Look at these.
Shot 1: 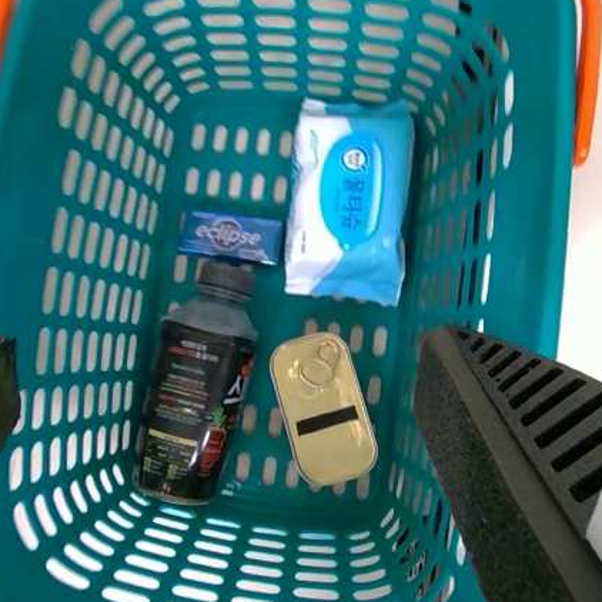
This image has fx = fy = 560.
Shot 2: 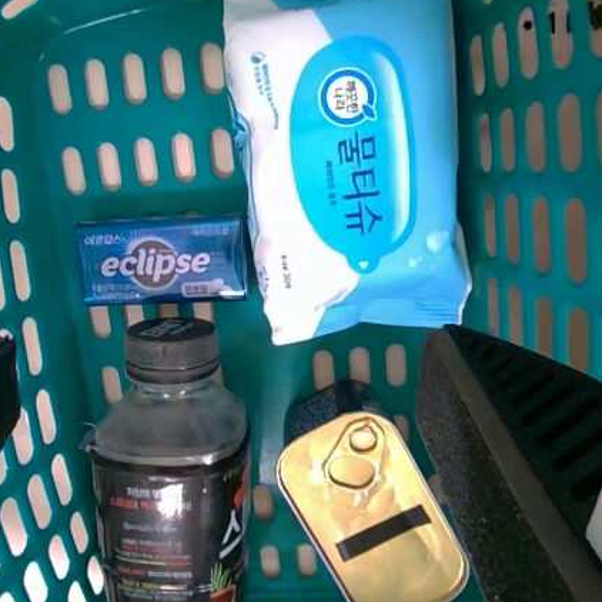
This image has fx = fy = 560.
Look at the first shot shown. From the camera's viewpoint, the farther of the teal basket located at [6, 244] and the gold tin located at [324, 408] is the gold tin.
